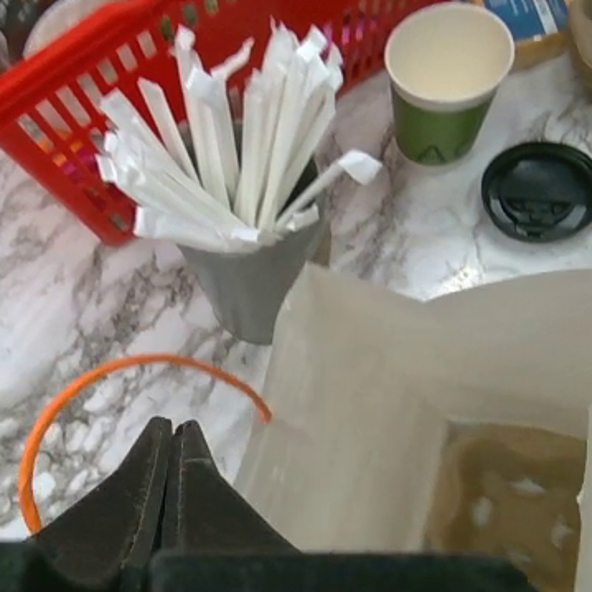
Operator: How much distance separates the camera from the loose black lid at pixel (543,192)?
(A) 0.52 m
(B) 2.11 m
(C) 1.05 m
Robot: A
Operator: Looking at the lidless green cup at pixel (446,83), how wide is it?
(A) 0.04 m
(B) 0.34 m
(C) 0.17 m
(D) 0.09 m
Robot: D
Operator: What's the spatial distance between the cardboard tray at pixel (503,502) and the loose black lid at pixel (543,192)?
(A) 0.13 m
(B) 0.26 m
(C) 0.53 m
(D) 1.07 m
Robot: B
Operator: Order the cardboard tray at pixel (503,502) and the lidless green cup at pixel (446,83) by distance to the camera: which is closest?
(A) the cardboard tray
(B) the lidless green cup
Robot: A
